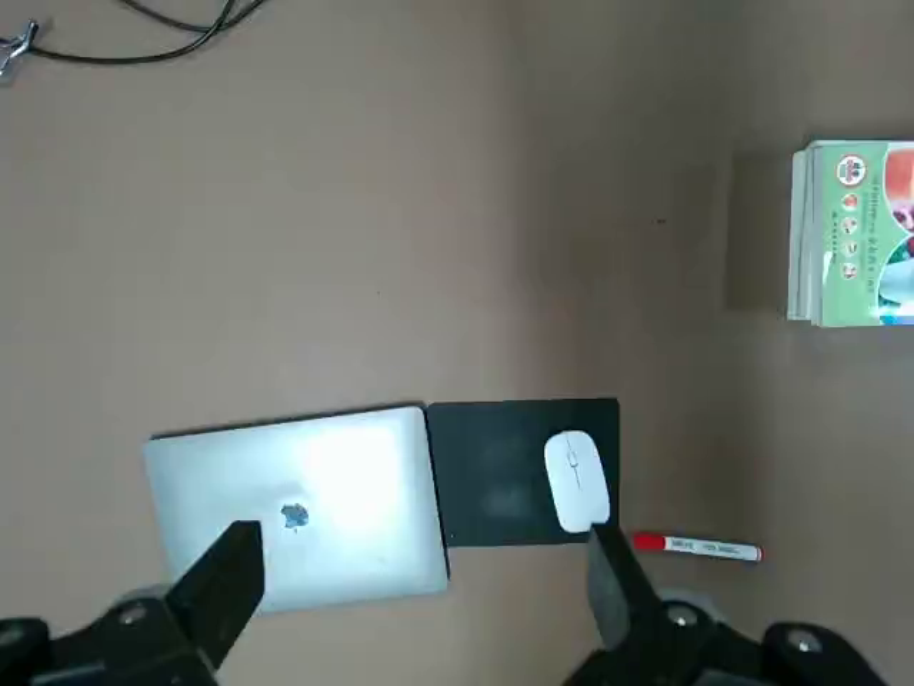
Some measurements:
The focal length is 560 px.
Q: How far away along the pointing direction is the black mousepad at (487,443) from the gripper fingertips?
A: 17.1in
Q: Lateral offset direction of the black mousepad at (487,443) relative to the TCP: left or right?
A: Right
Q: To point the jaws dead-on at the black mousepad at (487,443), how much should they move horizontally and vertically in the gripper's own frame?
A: 1.2in to the right / 4.1in down
